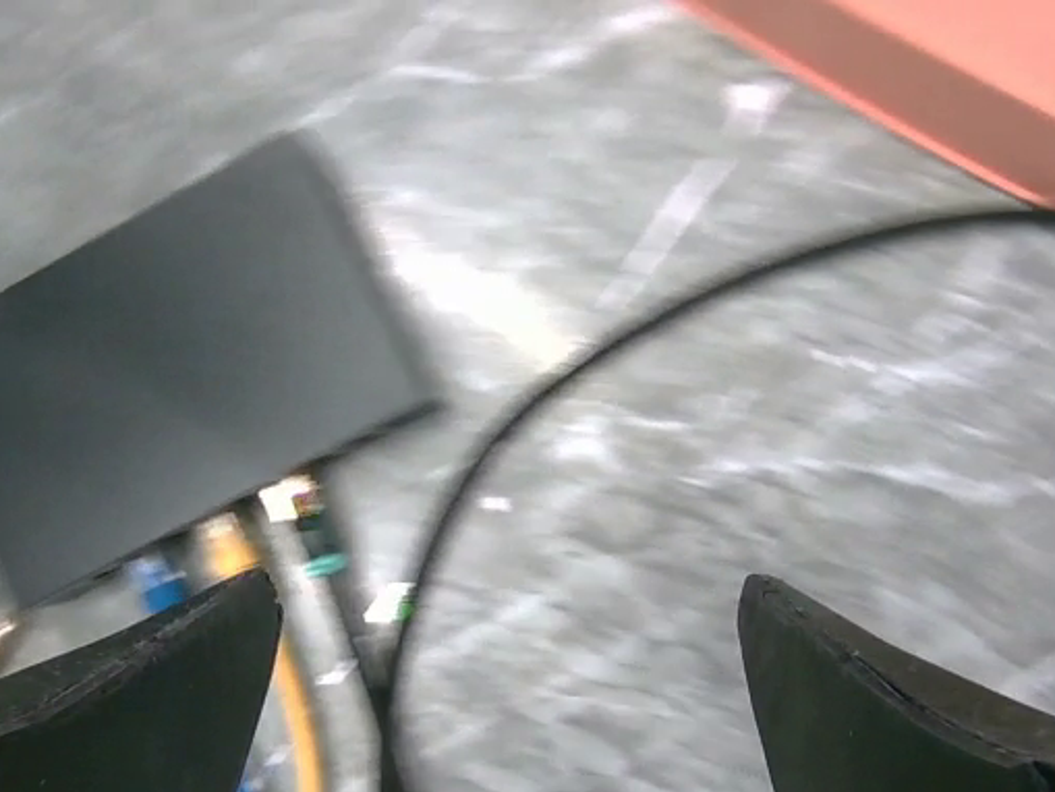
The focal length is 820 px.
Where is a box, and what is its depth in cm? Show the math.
Pixel: (166, 397)
Opposite edges: (101, 237), (233, 500)
Apparent size = √((233 - 101)² + (500 - 237)²) = 294 px
Actual size ≈ 9.8 cm
Distance = focal length · actual size / apparent size = 820 · 9.8 / 294 = 27.3 cm
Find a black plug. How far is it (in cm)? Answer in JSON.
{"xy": [299, 511], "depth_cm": 27.2}
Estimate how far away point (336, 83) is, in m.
0.285
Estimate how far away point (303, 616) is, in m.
0.287
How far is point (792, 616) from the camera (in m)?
0.122
